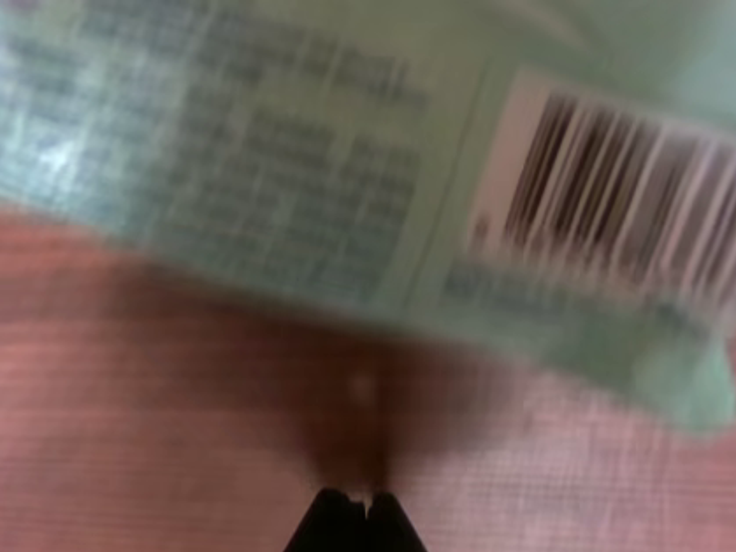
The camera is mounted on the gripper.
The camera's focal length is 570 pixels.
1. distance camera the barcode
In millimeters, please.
The camera is 68mm from the barcode.
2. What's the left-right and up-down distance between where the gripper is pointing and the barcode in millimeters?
Jog 36mm to the right and 54mm up.
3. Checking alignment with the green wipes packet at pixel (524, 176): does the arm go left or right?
Easy: right.
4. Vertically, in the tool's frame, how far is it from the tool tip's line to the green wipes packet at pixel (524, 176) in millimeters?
Roughly 57mm up.
